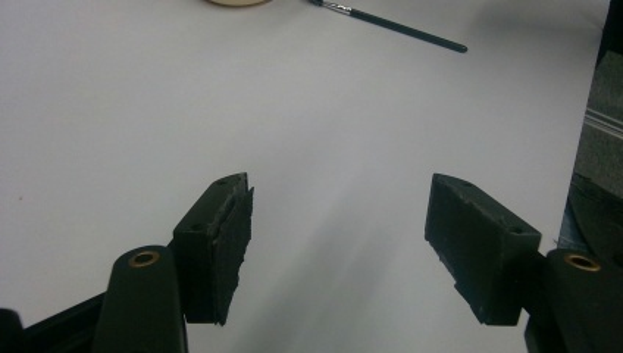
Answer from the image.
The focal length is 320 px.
(1) Could you check which is nearer to the camera, the spot at (221, 84) or the spot at (585, 52)?
Solution: spot at (221, 84)
(2) Could you work out the distance between the brush handle seen at (398, 28) and the spot at (282, 140), in cm? Round it. Just the number.
Solution: 17
(3) What distance separates the spot at (447, 291) from the camera, in cm? Round it. Just the number.
Solution: 18
(4) Estimate the real-world distance between the spot at (538, 41) and the spot at (592, 149). Answer in cm. Round it. Just the number.
Solution: 119
(5) closer one? the brush handle seen at (398, 28) / the spot at (282, 140)
Solution: spot at (282, 140)
